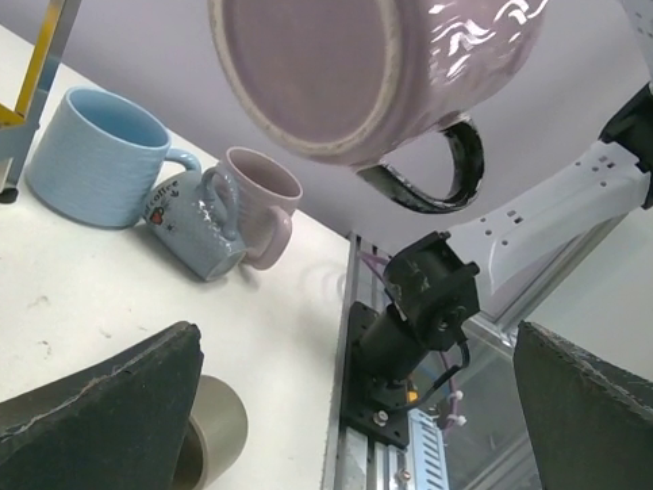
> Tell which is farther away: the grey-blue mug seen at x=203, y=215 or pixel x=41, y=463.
grey-blue mug seen at x=203, y=215
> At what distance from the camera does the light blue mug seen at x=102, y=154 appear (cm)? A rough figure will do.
44
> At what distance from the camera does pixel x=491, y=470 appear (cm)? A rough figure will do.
81
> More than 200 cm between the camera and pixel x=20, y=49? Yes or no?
No
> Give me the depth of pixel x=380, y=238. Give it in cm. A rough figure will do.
83
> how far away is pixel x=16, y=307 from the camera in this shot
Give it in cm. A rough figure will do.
36
